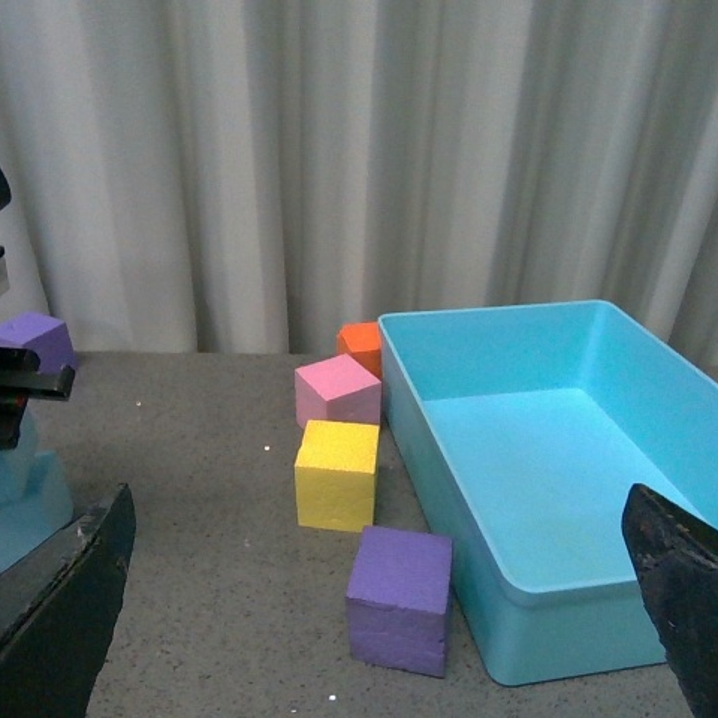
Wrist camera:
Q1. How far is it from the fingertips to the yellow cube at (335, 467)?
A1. 33.1 cm.

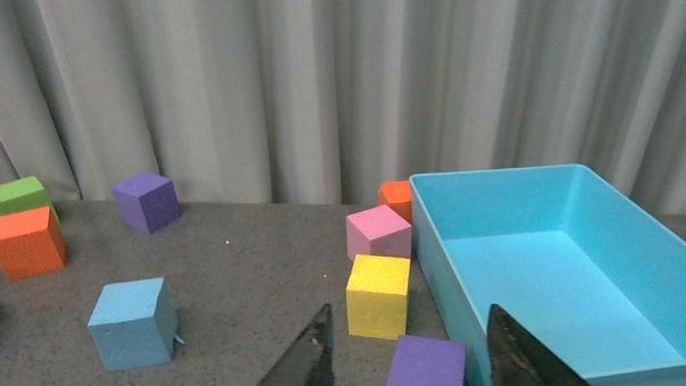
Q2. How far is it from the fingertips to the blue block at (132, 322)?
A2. 38.2 cm.

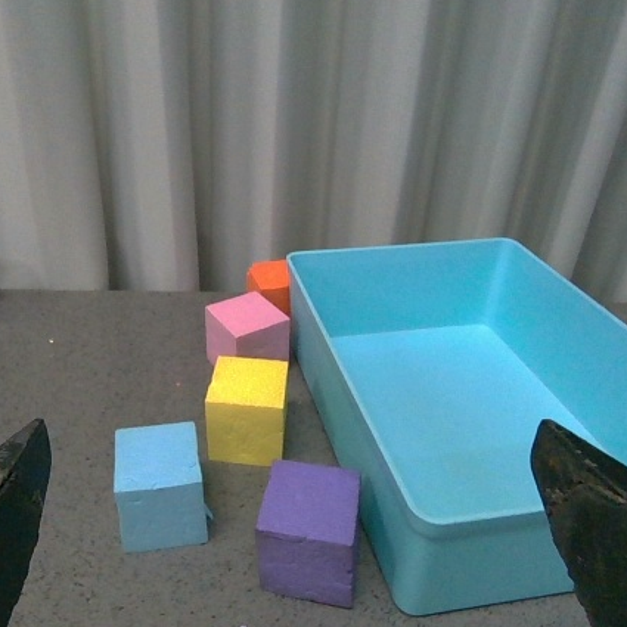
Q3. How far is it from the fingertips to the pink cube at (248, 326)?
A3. 42.9 cm.

